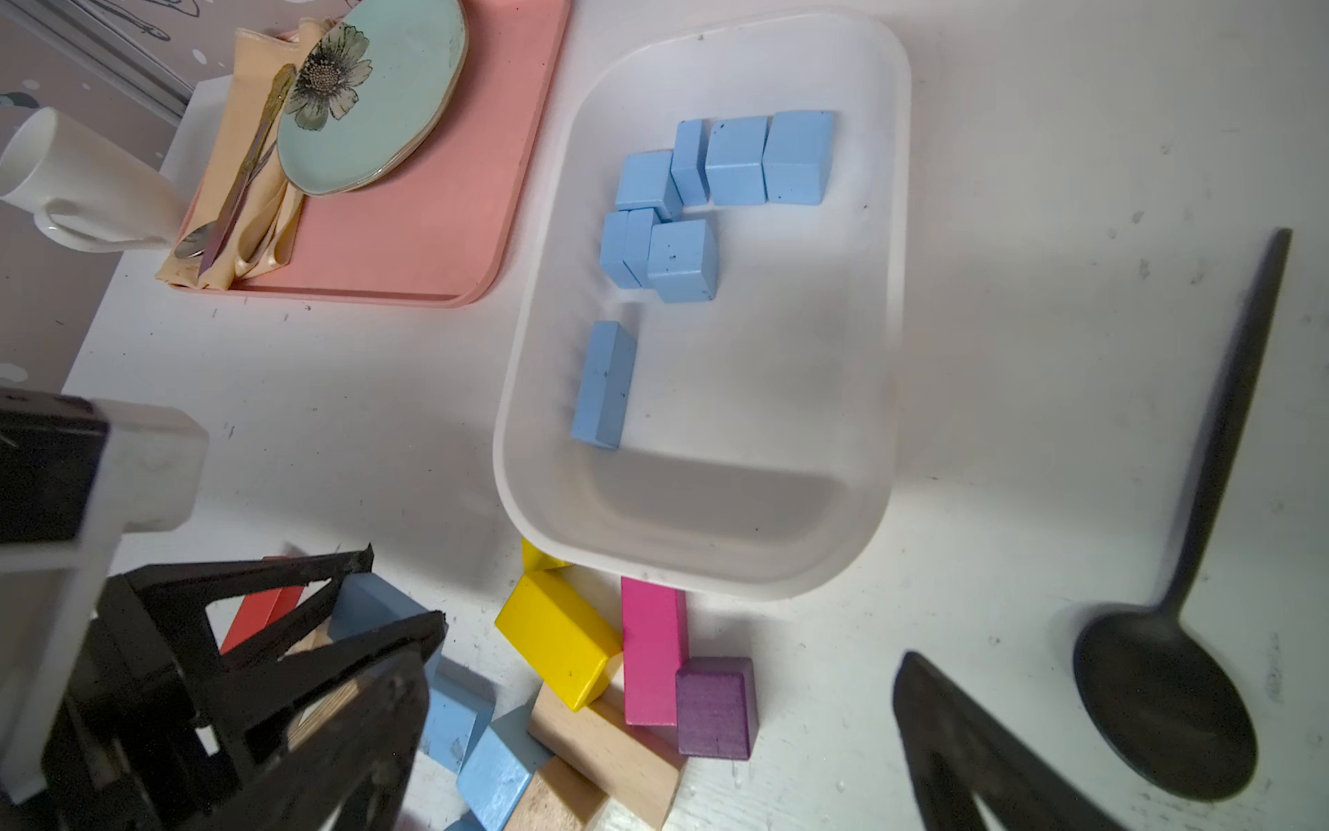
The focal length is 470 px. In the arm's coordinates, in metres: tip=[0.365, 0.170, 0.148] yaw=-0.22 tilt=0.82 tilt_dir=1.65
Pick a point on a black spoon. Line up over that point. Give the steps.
Black spoon: at (1165, 703)
Going straight down, the gripper lands at: (750, 618)
Gap right in the image ~ 0.142 m
Gap up in the image ~ -0.020 m
Image right, in the arm's axes = (cos(yaw), sin(yaw)) = (cos(-0.22), sin(-0.22)) = (0.976, -0.218)
Image up, in the arm's axes = (-sin(yaw), cos(yaw)) = (0.218, 0.976)
Move = gap right * image right + gap up * image up = 0.142 * (0.976, -0.218) + (-0.020) * (0.218, 0.976) = (0.134, -0.050) m
Goal = tip + move = (0.365, 0.170) + (0.134, -0.050) = (0.499, 0.120) m
Length of the move = sqrt(0.134**2 + (-0.050)**2) = 0.143 m
Lined up before moving (within 0.02 m)? 0.143 >= 0.02, so no
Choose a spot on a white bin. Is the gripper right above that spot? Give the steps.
White bin: at (895, 288)
Going straight down, the gripper lands at: (750, 618)
Gap right in the image ~ 0.067 m
Gap up in the image ~ 0.112 m
Image right, in the arm's axes = (cos(yaw), sin(yaw)) = (cos(-0.22), sin(-0.22)) = (0.976, -0.218)
Image up, in the arm's axes = (-sin(yaw), cos(yaw)) = (0.218, 0.976)
Move = gap right * image right + gap up * image up = 0.067 * (0.976, -0.218) + 0.112 * (0.218, 0.976) = (0.090, 0.095) m
Goal = tip + move = (0.365, 0.170) + (0.090, 0.095) = (0.455, 0.265) m
Length of the move = sqrt(0.090**2 + 0.095**2) = 0.131 m
Lined up (within 0.02 m)? 0.131 >= 0.02, so no
